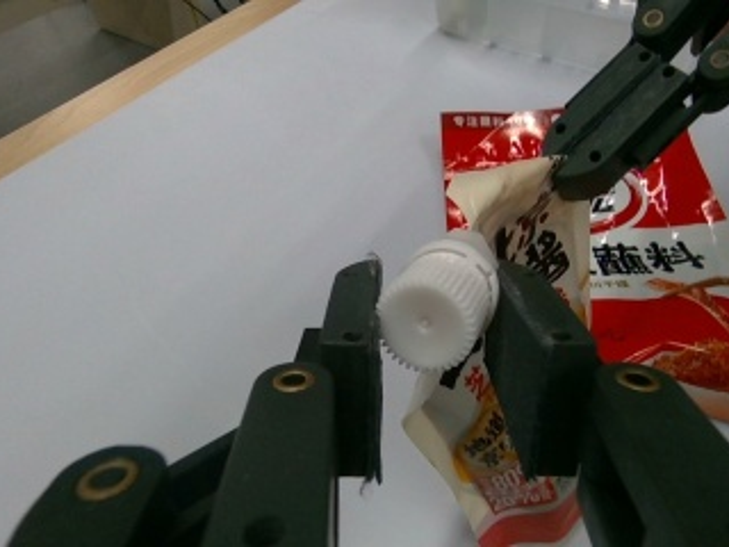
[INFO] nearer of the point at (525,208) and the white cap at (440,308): the white cap at (440,308)
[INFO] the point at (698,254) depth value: 25.9 centimeters
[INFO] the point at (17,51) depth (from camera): 178.8 centimeters
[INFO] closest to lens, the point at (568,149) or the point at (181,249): the point at (568,149)
